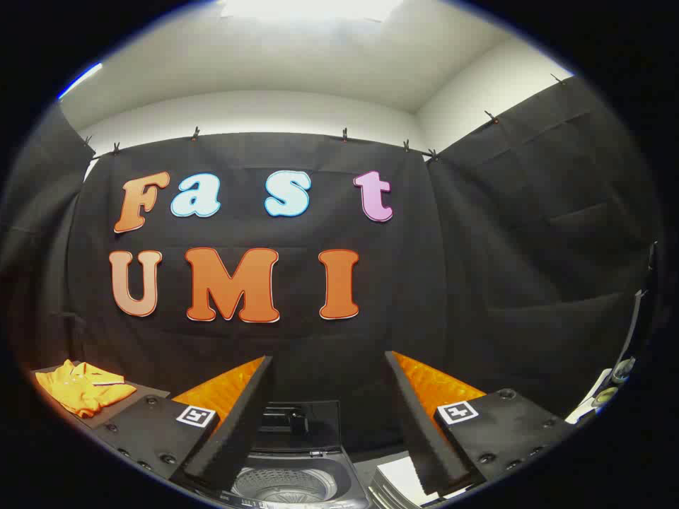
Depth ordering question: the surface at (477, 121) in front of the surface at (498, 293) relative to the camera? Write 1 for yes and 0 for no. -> 0
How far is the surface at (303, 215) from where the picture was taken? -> Approx. 0.935 metres.
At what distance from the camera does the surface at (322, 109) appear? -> Approx. 1.581 metres.
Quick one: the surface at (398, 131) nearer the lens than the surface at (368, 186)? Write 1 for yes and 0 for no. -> 0
